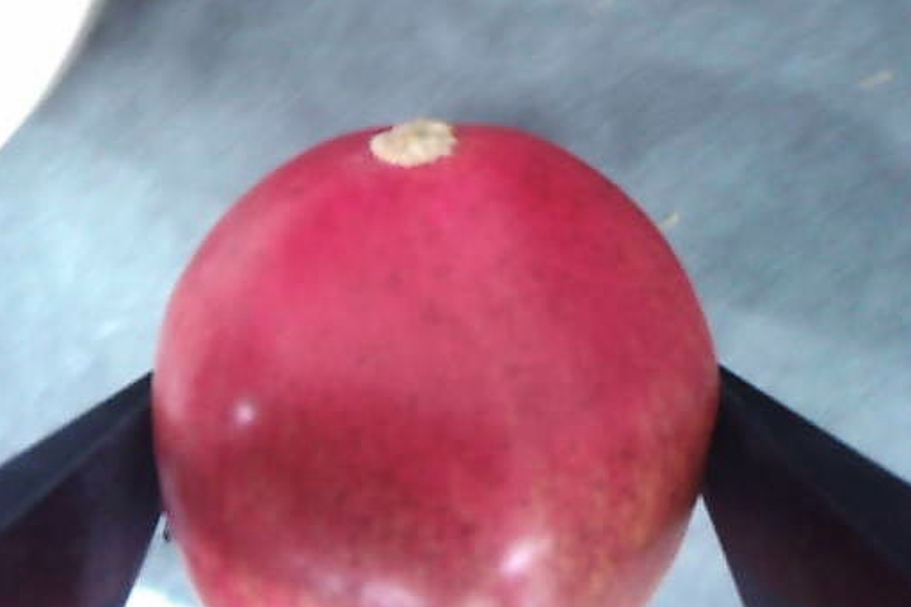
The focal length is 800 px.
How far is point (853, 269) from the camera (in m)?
0.14
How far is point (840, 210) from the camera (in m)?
0.14
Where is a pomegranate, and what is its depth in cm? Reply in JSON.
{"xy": [436, 374], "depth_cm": 8.1}
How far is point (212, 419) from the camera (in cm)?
8.7
